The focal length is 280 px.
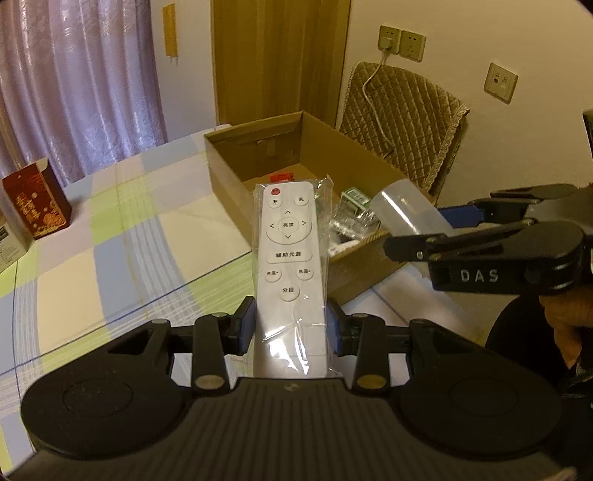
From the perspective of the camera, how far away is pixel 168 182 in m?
0.55

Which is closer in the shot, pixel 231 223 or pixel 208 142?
pixel 208 142

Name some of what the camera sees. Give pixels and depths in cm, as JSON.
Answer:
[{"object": "bagged remote", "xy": [289, 266], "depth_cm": 16.2}]

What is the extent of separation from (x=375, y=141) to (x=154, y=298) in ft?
2.58

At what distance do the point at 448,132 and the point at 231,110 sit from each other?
0.61 metres

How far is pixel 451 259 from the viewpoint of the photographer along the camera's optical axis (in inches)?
4.79

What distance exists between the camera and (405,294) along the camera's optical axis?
0.39 metres

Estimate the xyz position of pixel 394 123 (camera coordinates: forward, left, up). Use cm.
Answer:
(76.1, -31.3, 34.7)

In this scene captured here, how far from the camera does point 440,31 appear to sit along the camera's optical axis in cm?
53.4

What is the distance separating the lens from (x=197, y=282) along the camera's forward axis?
391 mm

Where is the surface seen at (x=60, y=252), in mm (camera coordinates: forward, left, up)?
(399, 453, -31)

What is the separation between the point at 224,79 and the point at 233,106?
0.303 ft

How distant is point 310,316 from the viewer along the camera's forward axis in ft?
0.47

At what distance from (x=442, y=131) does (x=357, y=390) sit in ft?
2.53

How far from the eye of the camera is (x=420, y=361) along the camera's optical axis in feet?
0.23

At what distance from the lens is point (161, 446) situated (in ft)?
0.12

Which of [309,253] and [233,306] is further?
[233,306]

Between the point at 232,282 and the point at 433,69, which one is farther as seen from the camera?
the point at 433,69
